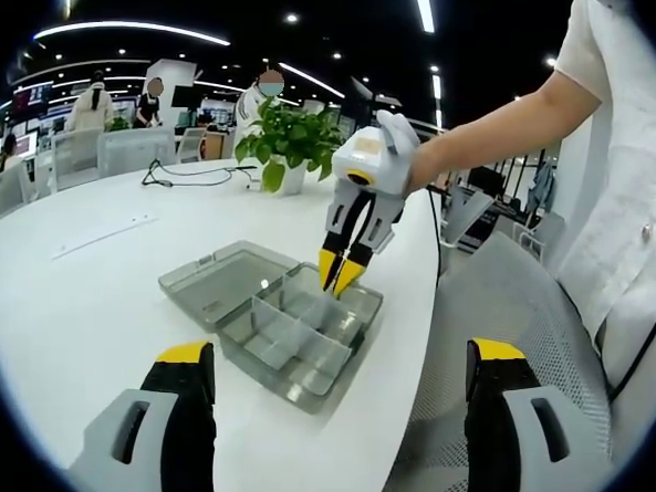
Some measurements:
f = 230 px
Input: Say the depth of the point at column 291, row 226. Report lengths in centimeters.
Output: 52.0 centimeters
Input: Is the box at column 279, row 381 nearer than 34 centimeters to the camera or not? Write 1 for yes and 0 for no.
Output: 1
Input: How far away does the point at column 298, row 219 sit from the point where this was shot in centimeters?
Output: 56.5 centimeters
